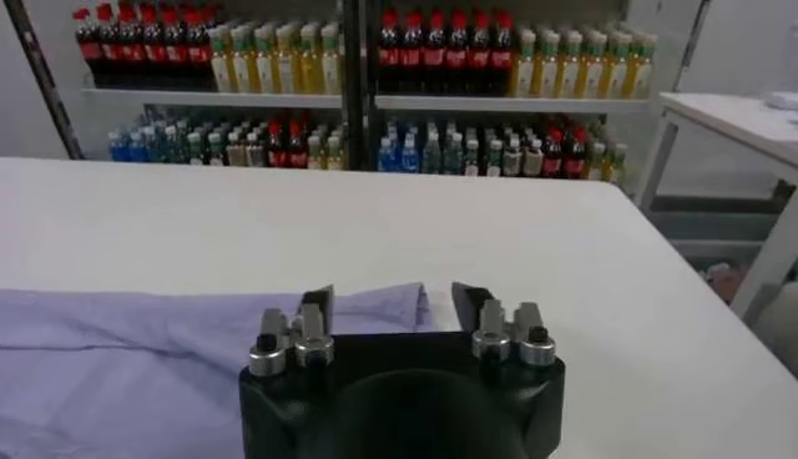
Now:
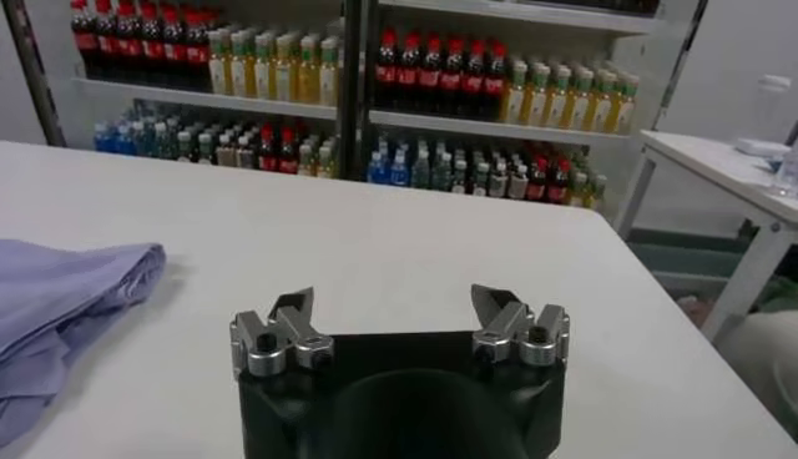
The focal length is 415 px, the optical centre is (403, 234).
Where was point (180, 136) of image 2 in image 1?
[190, 138]
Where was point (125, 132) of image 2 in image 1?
[137, 138]
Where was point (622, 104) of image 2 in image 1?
[639, 66]
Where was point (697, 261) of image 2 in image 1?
[729, 225]
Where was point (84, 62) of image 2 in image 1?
[91, 72]
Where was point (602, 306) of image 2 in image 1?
[621, 286]
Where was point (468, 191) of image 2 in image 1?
[481, 171]
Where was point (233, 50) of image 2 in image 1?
[234, 46]
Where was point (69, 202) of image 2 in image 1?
[75, 215]
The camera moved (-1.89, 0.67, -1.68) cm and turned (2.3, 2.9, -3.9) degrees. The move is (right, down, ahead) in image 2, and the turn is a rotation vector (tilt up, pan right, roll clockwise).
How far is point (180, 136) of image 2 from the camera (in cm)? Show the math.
In image 1: (190, 138)
Lens distortion: small
With the camera's turn undone = (190, 138) rotated by (-2.3, -2.9, 3.9) degrees = (172, 138)
Parallax in x = 172 − 180 = -8 px, too small to triangulate
Depth ≈ 144.4 cm
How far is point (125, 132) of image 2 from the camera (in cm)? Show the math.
In image 1: (137, 138)
Lens distortion: small
With the camera's turn undone = (137, 138) rotated by (-2.3, -2.9, 3.9) degrees = (116, 133)
Parallax in x = 116 − 125 = -9 px, too small to triangulate
Depth ≈ 144.7 cm
